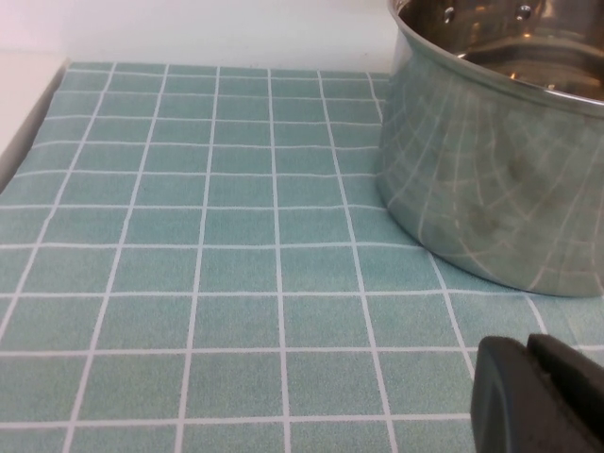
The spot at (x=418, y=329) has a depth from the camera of 32.9 centimeters.
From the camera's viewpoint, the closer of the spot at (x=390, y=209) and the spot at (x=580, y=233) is the spot at (x=580, y=233).
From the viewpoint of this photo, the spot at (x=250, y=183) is 43.3 centimeters away.
